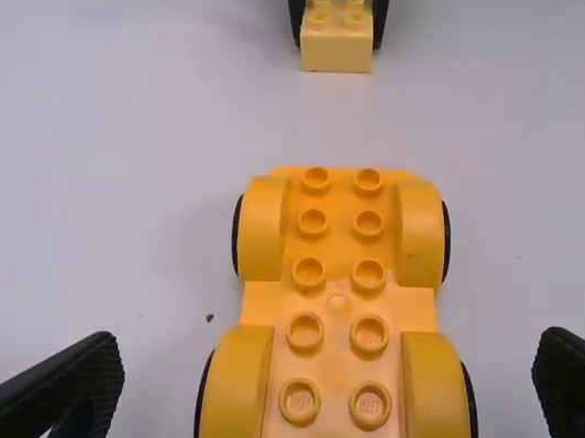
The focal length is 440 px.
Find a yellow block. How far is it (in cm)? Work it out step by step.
Pixel: (338, 27)
Endpoints: (301, 32), (372, 32)
Apparent size = 372 - 301 = 71 px
Real size ≈ 3.1 cm
Depth = focal length * real size / apparent size = 440 * 3.1 / 71 = 19.2 cm
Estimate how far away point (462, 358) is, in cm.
12.6
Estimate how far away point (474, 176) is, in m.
0.166
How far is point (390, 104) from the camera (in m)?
0.190
